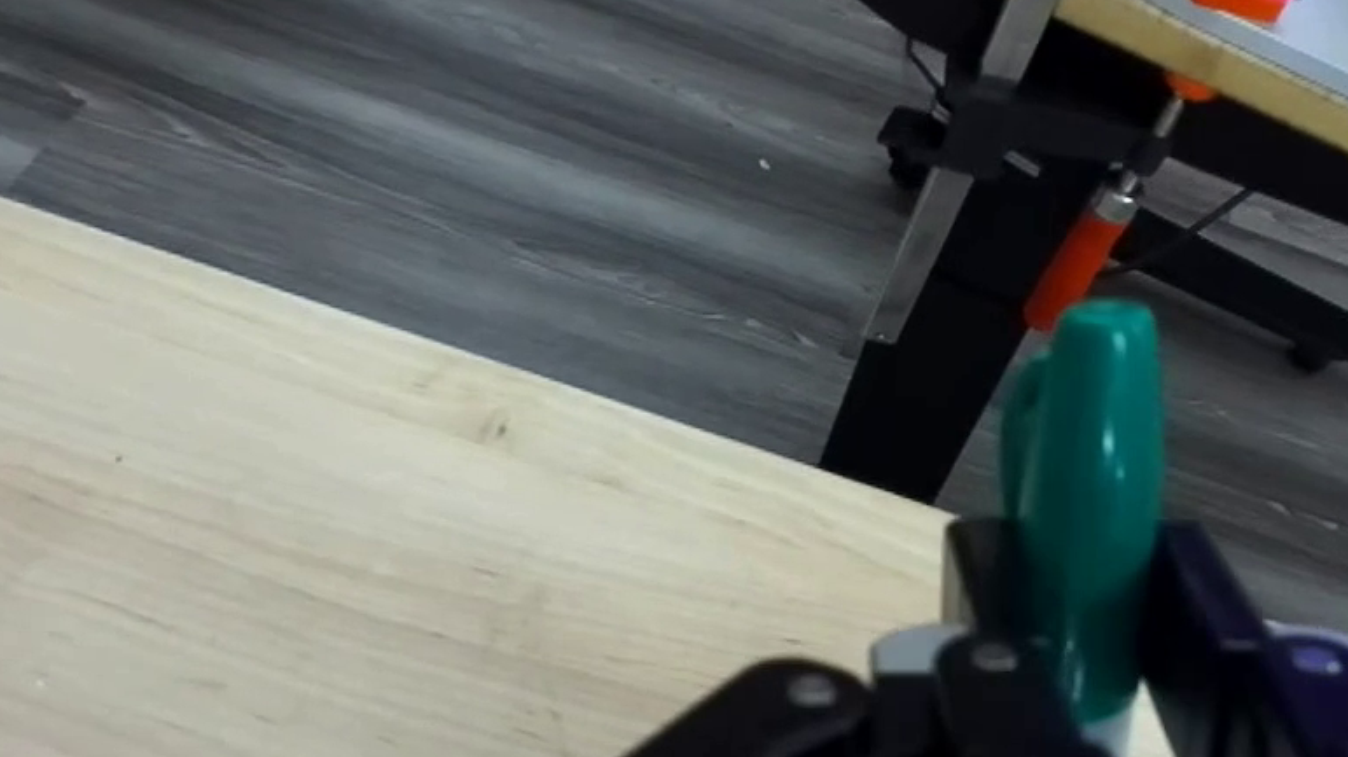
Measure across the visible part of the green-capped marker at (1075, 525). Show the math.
Actual size ≈ 1.7 cm
Edges: (1016, 523), (1156, 530)
Apparent size = √((1156 - 1016)² + (530 - 523)²) = 140 px
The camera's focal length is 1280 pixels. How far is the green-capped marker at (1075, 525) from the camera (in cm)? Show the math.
Depth = focal length · actual size / apparent size = 1280 · 1.7 / 140 = 15.5 cm
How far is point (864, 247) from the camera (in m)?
1.59
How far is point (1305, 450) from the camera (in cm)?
157.9
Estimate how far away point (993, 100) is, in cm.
50.3
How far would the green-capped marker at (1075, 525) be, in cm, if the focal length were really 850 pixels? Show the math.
Depth = focal length · actual size / apparent size = 850 · 1.7 / 140 = 10.3 cm
